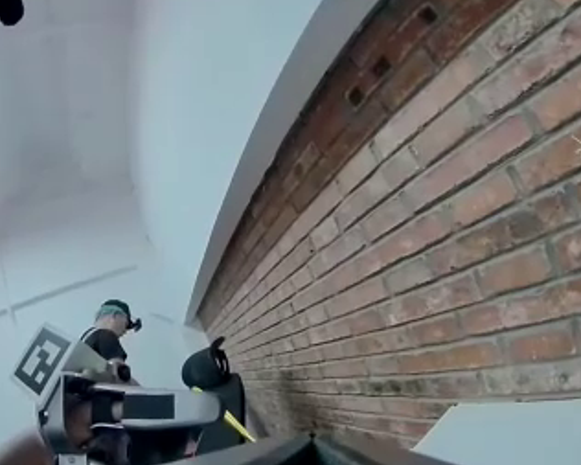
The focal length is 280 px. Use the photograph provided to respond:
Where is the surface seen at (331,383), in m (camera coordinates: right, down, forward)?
(0.130, 0.478, 0.791)

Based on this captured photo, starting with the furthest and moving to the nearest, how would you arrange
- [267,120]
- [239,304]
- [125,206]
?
[125,206] > [239,304] > [267,120]

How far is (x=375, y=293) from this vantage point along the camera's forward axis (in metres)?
0.58

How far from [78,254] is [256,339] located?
221.1 centimetres

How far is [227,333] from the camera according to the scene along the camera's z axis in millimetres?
1719

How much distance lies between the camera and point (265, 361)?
124.7 cm

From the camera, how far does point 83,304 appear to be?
7.208ft

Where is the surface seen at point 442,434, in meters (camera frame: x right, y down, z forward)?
(0.263, 0.337, 0.353)

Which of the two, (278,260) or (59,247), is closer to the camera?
(278,260)

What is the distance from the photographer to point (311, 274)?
30.64 inches

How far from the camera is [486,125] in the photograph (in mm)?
347

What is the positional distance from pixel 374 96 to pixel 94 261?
111.46 inches

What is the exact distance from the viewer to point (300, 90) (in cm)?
54.8

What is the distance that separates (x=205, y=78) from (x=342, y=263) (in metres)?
0.64

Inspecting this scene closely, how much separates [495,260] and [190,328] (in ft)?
8.38

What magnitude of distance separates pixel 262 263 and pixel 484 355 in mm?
796

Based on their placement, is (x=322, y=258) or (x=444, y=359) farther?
(x=322, y=258)

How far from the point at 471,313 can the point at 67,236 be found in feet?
10.57

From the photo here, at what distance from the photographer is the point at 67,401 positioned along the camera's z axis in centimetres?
15.8

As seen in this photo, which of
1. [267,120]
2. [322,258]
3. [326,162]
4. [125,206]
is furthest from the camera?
[125,206]

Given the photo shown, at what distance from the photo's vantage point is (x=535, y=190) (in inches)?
11.81

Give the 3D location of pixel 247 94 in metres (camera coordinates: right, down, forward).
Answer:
(-0.092, -0.294, 0.585)

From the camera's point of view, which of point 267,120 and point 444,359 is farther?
point 267,120
